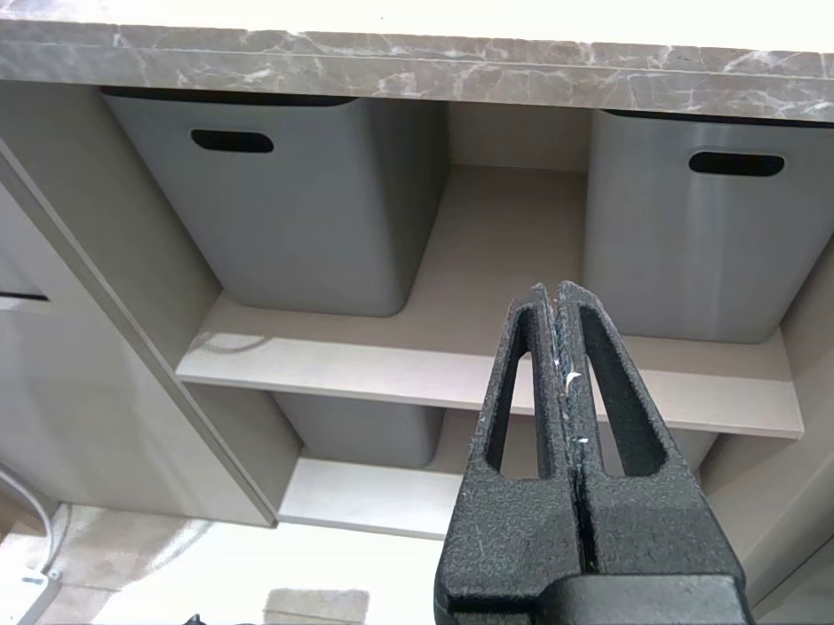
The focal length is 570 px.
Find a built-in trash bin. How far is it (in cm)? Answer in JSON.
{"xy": [718, 192], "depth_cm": 50.3}
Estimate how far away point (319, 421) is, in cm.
91.4
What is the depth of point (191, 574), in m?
0.95
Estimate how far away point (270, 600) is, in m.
0.92
